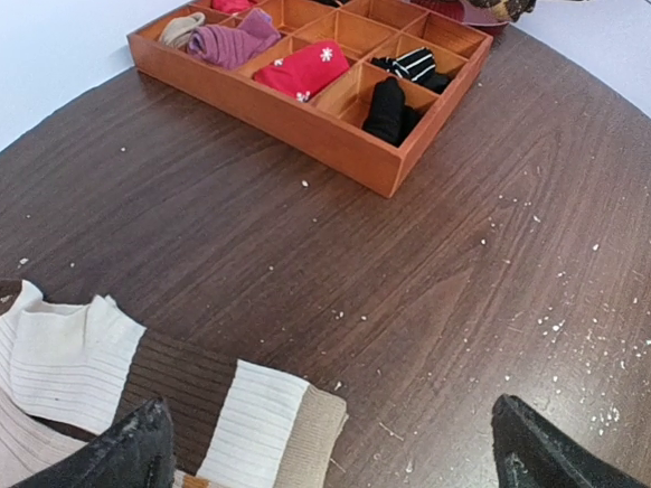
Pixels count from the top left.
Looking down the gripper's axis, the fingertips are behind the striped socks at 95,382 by 7.2 centimeters.
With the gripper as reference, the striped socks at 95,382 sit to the left.
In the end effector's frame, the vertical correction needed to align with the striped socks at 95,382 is 8.4 centimeters down.
